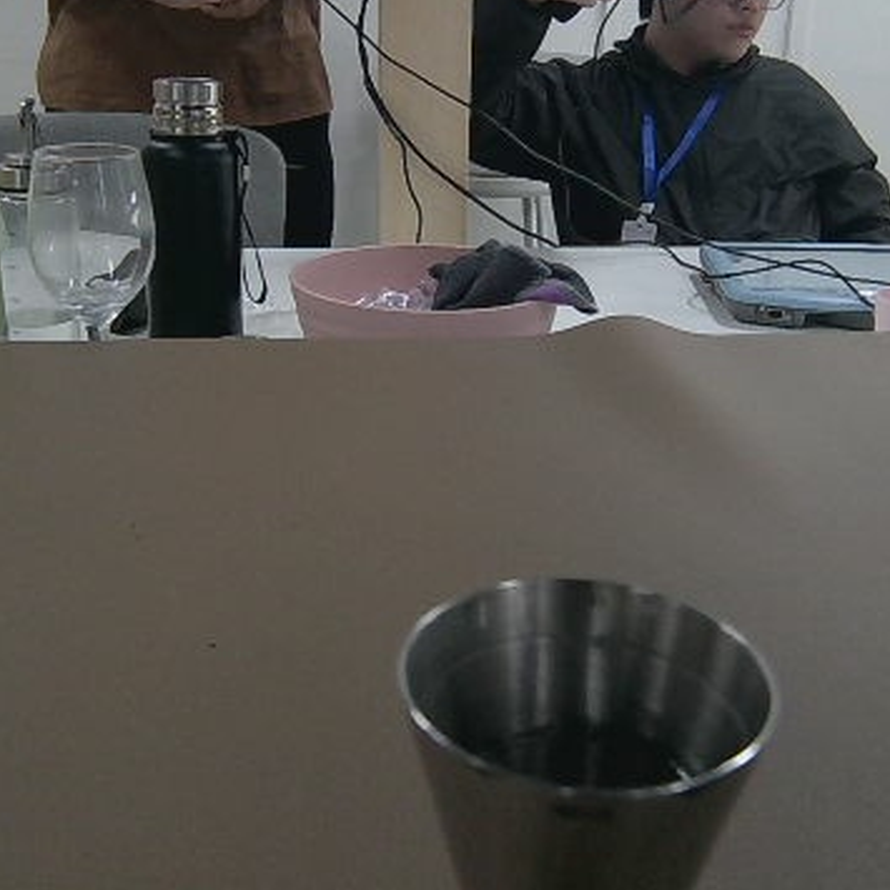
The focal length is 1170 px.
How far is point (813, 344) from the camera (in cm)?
68.1
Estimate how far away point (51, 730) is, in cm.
31.8
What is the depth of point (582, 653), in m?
0.165
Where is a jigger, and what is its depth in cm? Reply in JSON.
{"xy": [592, 718], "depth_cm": 16.6}
